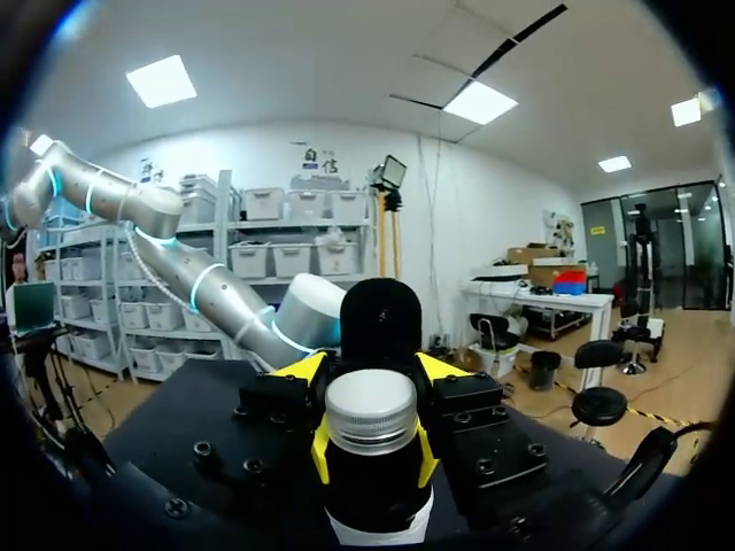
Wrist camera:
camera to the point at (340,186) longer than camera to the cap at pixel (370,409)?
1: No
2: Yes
2: Yes
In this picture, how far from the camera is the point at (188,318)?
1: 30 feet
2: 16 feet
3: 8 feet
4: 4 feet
4: 4 feet
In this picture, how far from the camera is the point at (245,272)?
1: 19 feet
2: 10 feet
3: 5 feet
3: 5 feet
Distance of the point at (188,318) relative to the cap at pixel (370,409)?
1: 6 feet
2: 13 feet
1: 6 feet
